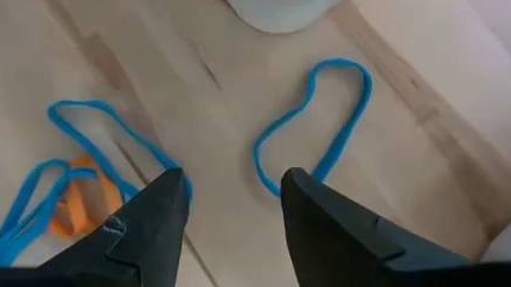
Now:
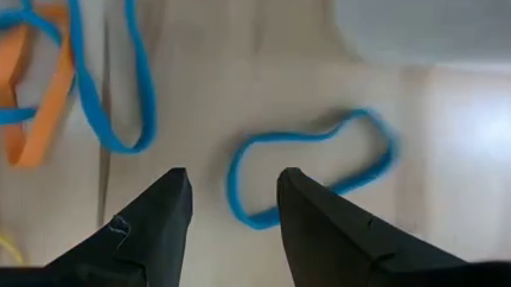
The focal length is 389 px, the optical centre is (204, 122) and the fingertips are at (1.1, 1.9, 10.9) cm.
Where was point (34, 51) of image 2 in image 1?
[88, 191]
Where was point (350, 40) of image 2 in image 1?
[271, 28]
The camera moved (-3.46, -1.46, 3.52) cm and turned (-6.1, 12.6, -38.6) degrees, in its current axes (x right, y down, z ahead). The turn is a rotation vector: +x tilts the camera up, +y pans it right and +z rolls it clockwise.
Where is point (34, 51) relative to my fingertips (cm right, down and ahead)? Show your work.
Match in image 1: (88, 191)
Lens distortion: small
Corrected for the turn = (88, 191) rotated by (6.1, -12.6, 38.6) degrees = (-13, 31)
Parallax in x = -13 - 34 = -47 px
Pixels from centre = -13 - 204 = -217 px
Depth = (focal length · move right - pixels from centre · move ahead) / parallax = (389 · (-3.46) - (-217) · 3.52) / (-47) = (-1345.94 - (-763.84)) / (-47) = -582.1 / (-47) = 12.4 cm
Right of the camera = (x - centre x) · depth / focal length = (34 - 204) · 12.4 / 389 = -5.4 cm
Down from the camera = (y - centre y) · depth / focal length = (51 - 122) · 12.4 / 389 = -2.3 cm
Offset = (right, down, depth) - fingertips = (-5.4, -2.3, 12.4) - (1.1, 1.9, 10.9) = (-6.5, -4.2, 1.5) cm
Between the fingers? no
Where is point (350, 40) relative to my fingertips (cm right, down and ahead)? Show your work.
Match in image 1: (271, 28)
Lens distortion: small
Corrected for the turn = (271, 28) rotated by (6.1, -12.6, 38.6) degrees = (249, 25)
Parallax in x = 249 - 350 = -101 px
Pixels from centre = 249 - 204 = 45 px
Depth = (focal length · move right - pixels from centre · move ahead) / parallax = (389 · (-3.46) - 45 · 3.52) / (-101) = (-1345.94 - 158.4) / (-101) = -1504.34 / (-101) = 14.9 cm
Right of the camera = (x - centre x) · depth / focal length = (350 - 204) · 14.9 / 389 = 5.6 cm
Down from the camera = (y - centre y) · depth / focal length = (40 - 122) · 14.9 / 389 = -3.1 cm
Offset = (right, down, depth) - fingertips = (5.6, -3.1, 14.9) - (1.1, 1.9, 10.9) = (4.5, -5.0, 4.0) cm
Between the fingers? no
